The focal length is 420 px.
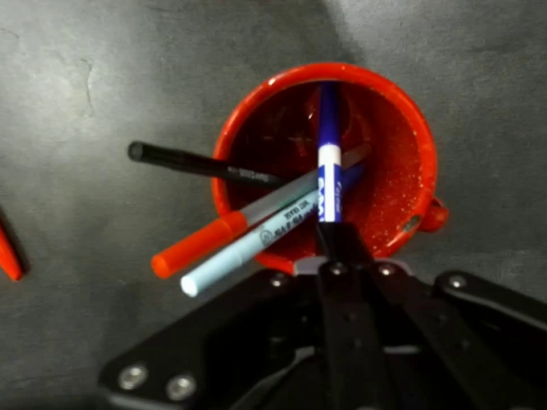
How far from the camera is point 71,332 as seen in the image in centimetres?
29.0

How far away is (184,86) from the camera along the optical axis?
236 millimetres

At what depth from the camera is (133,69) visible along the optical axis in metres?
0.233

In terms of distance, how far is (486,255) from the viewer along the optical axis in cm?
27.3

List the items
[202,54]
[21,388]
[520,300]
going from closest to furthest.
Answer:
[520,300], [202,54], [21,388]

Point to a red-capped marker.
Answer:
(200, 245)

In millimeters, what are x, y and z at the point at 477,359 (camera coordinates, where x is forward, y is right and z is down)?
(83, 40, 30)

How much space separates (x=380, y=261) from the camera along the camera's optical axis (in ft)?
0.432

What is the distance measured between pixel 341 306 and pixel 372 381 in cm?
2.7

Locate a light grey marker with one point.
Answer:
[229,264]

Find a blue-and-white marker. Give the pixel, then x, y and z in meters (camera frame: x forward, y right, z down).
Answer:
(329, 176), at (0.176, 0.023, -0.012)

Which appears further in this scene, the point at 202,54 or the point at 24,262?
the point at 24,262

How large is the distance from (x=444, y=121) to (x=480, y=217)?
0.067m

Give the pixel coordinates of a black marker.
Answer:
(183,161)

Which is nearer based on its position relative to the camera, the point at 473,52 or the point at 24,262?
the point at 473,52

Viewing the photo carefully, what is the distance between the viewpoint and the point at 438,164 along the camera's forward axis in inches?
9.94

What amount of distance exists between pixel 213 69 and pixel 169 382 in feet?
0.615

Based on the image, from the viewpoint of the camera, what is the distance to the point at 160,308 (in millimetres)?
285

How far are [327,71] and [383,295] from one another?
9.4cm

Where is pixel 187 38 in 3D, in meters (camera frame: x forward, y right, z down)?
(0.228, -0.047, -0.091)

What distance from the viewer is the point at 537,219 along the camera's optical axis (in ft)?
0.869
